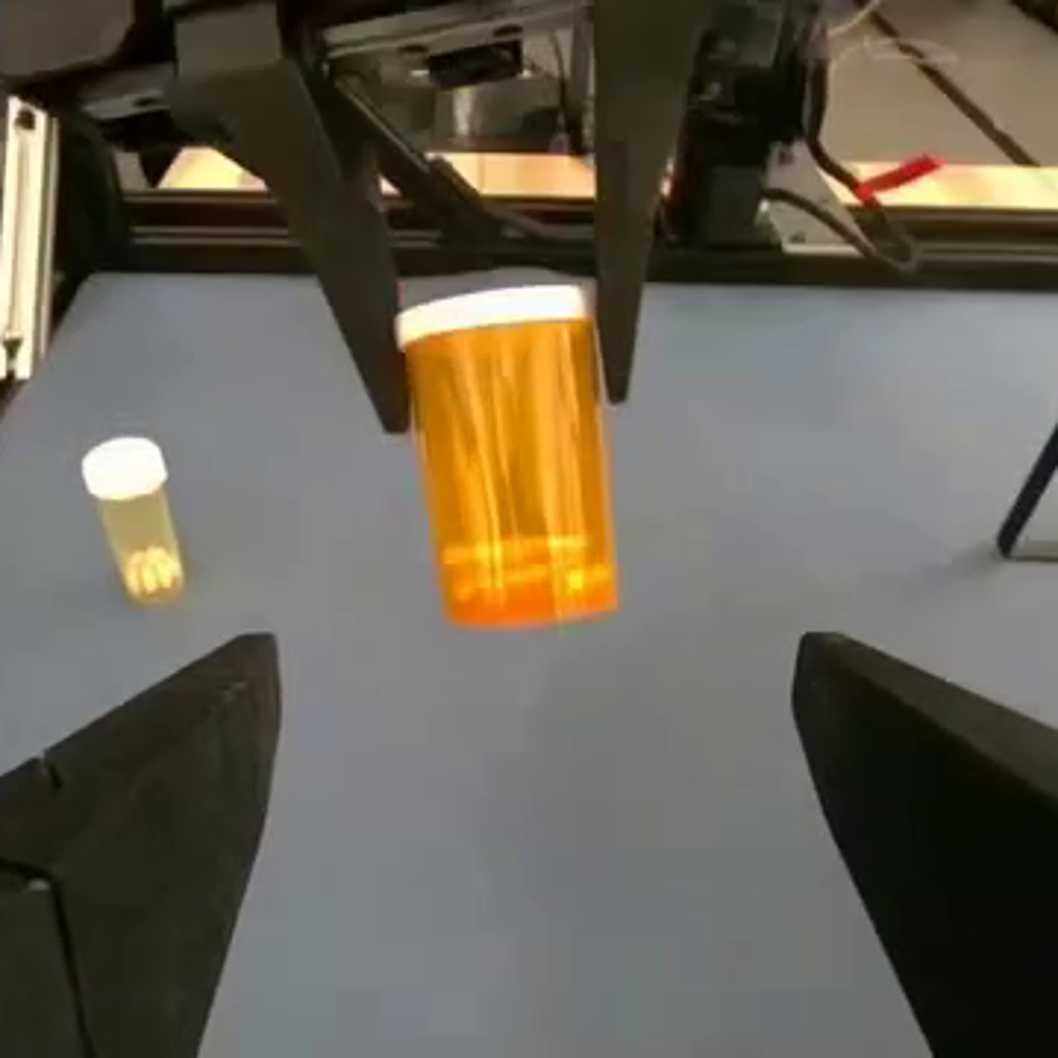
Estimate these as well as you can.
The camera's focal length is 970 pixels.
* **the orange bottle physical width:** 3.7 cm.
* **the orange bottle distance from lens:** 19.0 cm.
